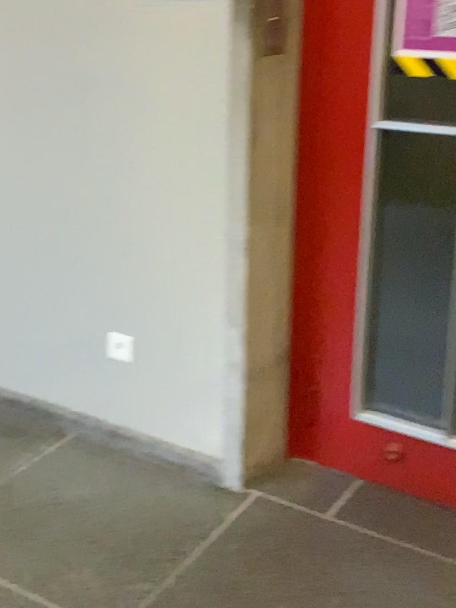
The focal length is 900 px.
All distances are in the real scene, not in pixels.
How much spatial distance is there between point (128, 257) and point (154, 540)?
814mm

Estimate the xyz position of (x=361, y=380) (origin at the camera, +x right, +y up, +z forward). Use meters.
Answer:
(0.40, -0.23, 2.75)

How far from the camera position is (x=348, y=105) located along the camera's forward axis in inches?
96.5

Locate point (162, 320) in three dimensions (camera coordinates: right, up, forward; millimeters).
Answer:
(-197, -51, 2728)

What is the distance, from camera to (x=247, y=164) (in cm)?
244

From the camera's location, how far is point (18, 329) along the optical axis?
3.06 meters

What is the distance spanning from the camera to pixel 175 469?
280 centimetres

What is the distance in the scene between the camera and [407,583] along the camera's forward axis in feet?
7.62

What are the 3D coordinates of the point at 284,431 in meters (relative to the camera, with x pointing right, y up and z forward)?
(0.17, -0.38, 2.80)

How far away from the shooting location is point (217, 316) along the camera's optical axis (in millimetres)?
2605

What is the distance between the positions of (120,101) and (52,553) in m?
1.25

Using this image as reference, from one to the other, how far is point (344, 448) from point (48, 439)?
0.95 meters

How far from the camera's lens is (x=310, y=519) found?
101 inches

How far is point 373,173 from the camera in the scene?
2509mm

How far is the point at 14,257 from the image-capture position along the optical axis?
297cm
